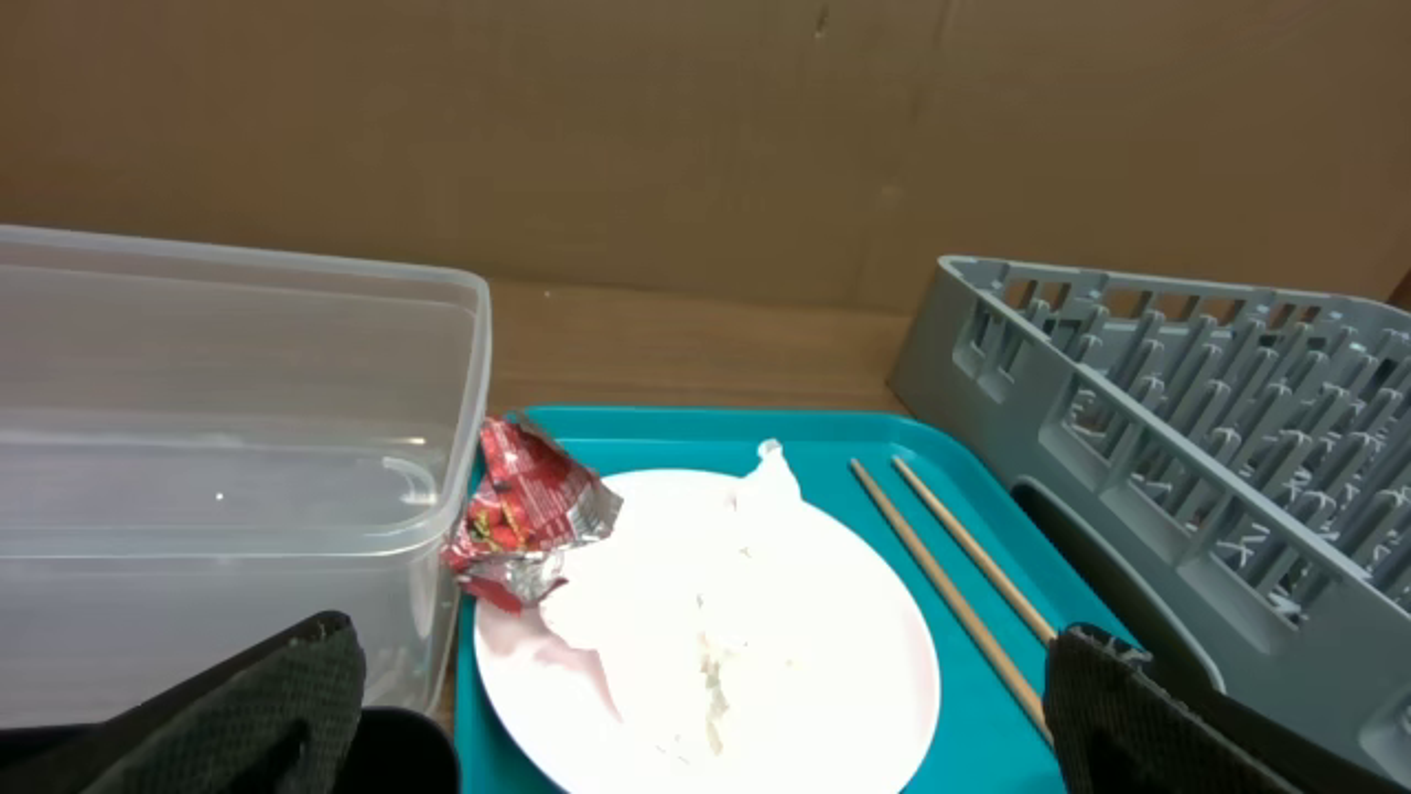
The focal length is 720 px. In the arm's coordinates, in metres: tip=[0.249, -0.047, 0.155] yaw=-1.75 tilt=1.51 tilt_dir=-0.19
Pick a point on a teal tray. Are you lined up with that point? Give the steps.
Teal tray: at (986, 757)
Going straight down, the gripper lands: below the image
Error right in the image ~ 0.144 m
Error up in the image ~ 0.106 m
Image right, in the arm's axes = (cos(yaw), sin(yaw)) = (cos(-1.75), sin(-1.75)) = (-0.178, -0.984)
Image up, in the arm's axes = (-sin(yaw), cos(yaw)) = (0.984, -0.178)
Move = error right * image right + error up * image up = 0.144 * (-0.178, -0.984) + 0.106 * (0.984, -0.178) = (0.079, -0.161) m
New position = tip + move = (0.249, -0.047) + (0.079, -0.161) = (0.328, -0.208) m
Distance to move = sqrt(0.079**2 + (-0.161)**2) = 0.179 m
Lined up (within 0.02 m)? 0.179 >= 0.02, so no
